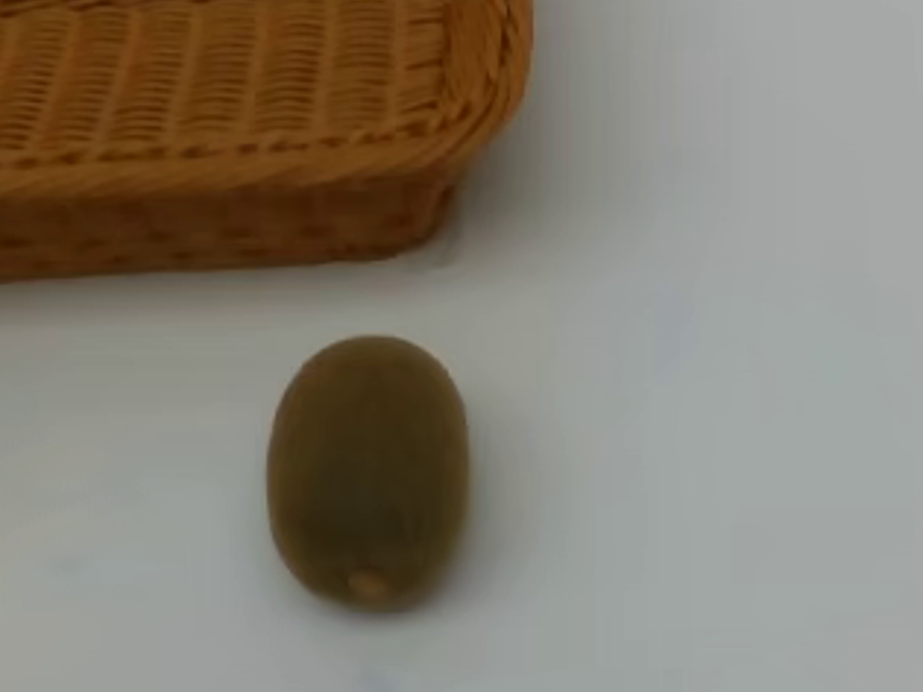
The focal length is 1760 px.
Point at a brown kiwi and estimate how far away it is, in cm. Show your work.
Position in the image: (364, 470)
Edge pixels: (268, 475), (470, 475)
Apparent size = 470 − 268 = 202 px
True size ≈ 5.2 cm
Depth = focal length × true size / apparent size = 1760 × 5.2 / 202 = 45.3 cm
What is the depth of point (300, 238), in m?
0.537
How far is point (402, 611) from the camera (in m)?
0.460
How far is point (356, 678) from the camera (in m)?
0.448
